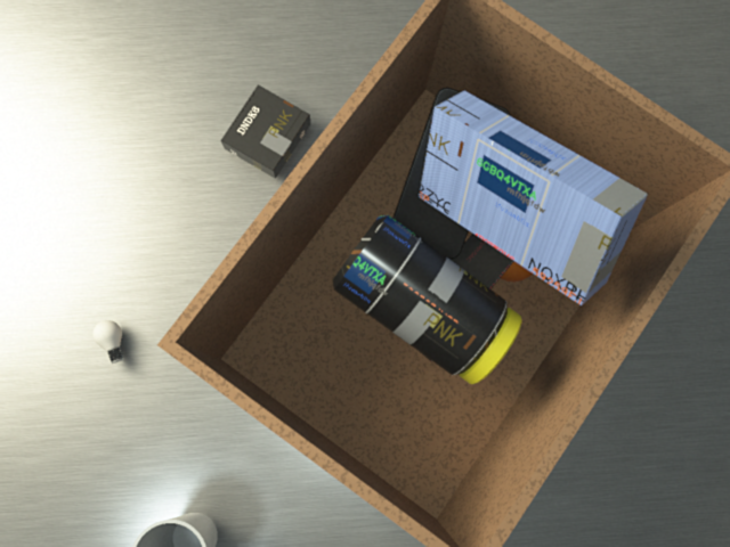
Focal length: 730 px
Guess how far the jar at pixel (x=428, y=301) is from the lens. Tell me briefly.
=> Around 59.6 centimetres.
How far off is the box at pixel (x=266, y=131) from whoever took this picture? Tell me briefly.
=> 79.5 centimetres from the camera.
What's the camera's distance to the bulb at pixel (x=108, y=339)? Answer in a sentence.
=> The camera is 75.4 centimetres from the bulb at pixel (x=108, y=339).
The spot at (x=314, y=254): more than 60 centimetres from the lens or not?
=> yes
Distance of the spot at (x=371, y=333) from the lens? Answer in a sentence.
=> The depth is 78.6 centimetres.
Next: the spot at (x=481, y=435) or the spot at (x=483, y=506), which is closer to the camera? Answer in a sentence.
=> The closer one is the spot at (x=483, y=506).
